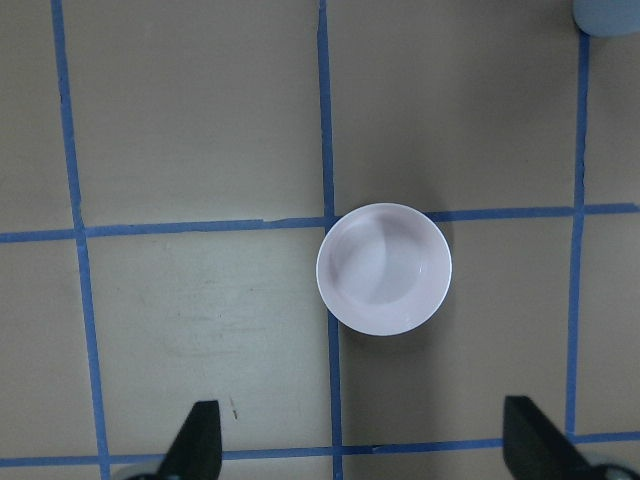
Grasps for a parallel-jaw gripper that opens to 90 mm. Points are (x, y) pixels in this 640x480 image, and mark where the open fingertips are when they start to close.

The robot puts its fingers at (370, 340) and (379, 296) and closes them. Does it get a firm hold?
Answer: Yes

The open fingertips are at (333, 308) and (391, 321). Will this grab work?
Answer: No

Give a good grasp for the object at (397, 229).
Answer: [[345, 342], [354, 267]]

